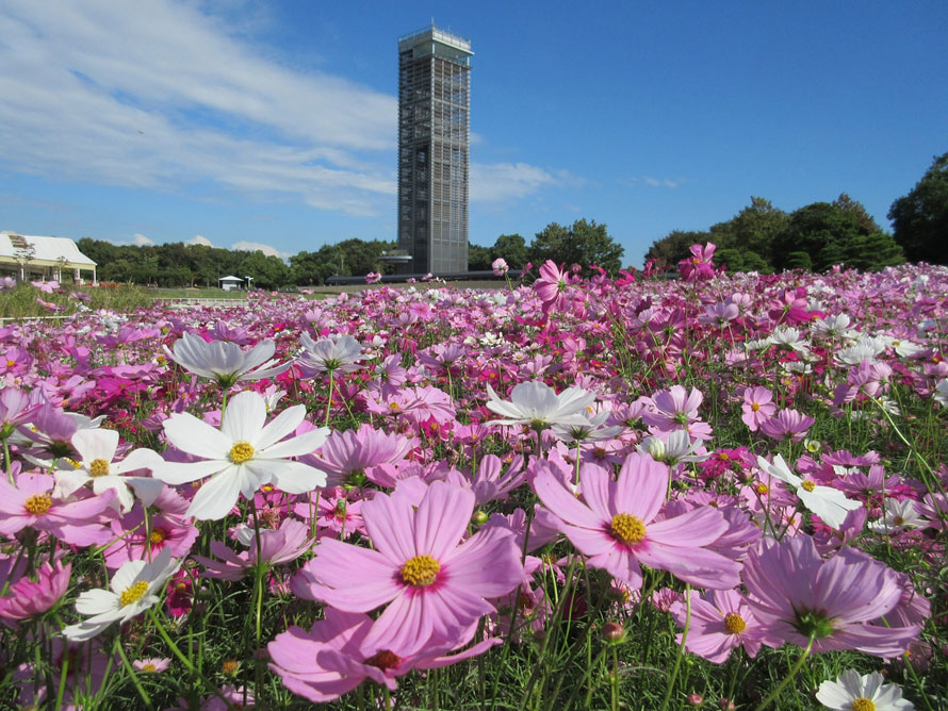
how far is it the magenta cosmos flower @ (414, 568) to the pink cosmos flower @ (354, 657)
A. 6.6 cm
B. 11.3 cm
C. 2.3 cm
D. 3.9 cm

D. 3.9 cm

Give an estimate of the overall length of the white cosmos flower @ (242, 455).
A. 12.5 cm
B. 6.8 cm

B. 6.8 cm

how long the magenta cosmos flower @ (414, 568) is?
A. 8.6 cm
B. 16.5 cm

A. 8.6 cm

